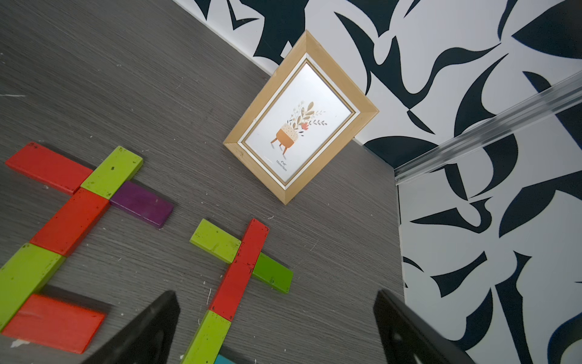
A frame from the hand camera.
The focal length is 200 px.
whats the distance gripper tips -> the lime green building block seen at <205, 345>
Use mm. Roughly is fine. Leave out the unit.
181
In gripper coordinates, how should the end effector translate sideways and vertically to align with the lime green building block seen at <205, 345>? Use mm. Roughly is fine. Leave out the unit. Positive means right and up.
[-81, -152]
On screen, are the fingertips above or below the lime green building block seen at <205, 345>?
above
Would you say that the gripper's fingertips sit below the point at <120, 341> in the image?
no
